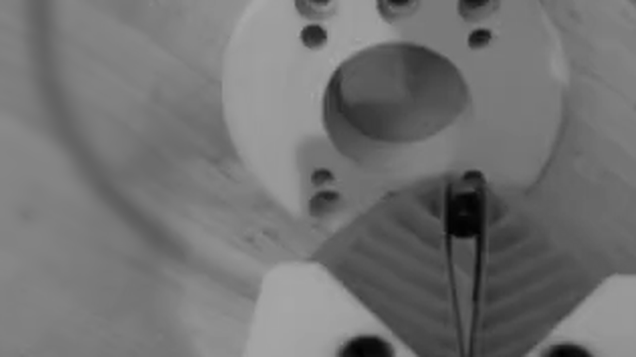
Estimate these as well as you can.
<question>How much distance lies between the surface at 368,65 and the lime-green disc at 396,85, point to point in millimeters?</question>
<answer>9 mm.</answer>
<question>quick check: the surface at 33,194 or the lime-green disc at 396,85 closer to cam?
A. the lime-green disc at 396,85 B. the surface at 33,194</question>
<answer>A</answer>
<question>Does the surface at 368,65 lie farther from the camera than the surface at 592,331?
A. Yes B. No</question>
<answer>A</answer>
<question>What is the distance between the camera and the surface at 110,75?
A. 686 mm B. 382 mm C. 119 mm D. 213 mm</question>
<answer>D</answer>
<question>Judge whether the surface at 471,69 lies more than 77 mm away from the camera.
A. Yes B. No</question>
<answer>A</answer>
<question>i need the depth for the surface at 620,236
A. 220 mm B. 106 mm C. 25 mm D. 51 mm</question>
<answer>A</answer>
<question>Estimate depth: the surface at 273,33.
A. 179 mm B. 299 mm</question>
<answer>A</answer>
